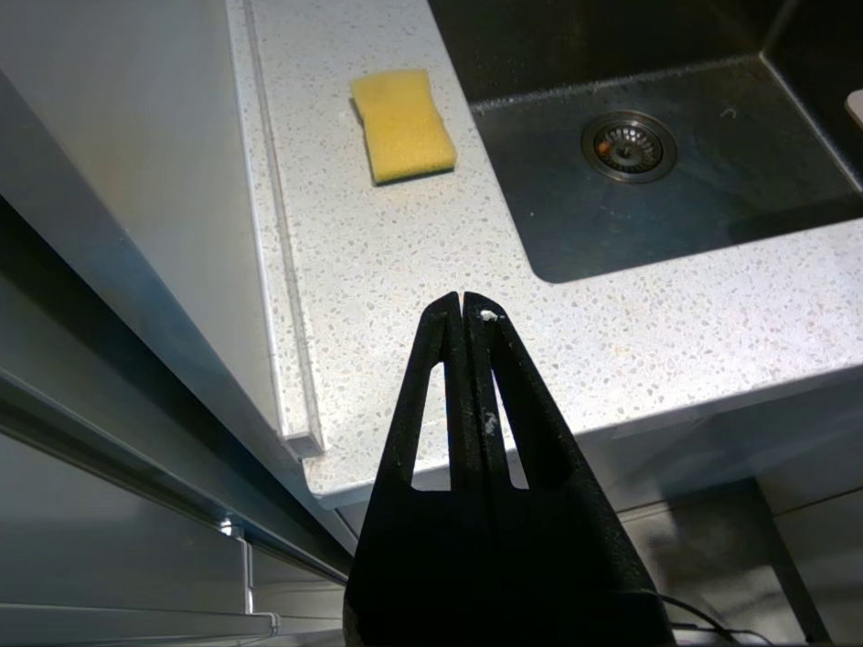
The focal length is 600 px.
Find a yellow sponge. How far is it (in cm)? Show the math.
Pixel: (403, 124)
Opposite edges: (363, 134), (439, 114)
Span in the image = √((439 - 363)² + (134 - 114)²) = 79 px
Physical span ≈ 5.6 cm
Distance from the camera = focal length × physical span / span in the image = 600 × 5.6 / 79 = 42.5 cm
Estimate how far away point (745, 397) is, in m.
0.367
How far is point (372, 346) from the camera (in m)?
0.358
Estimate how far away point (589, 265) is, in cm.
66.8
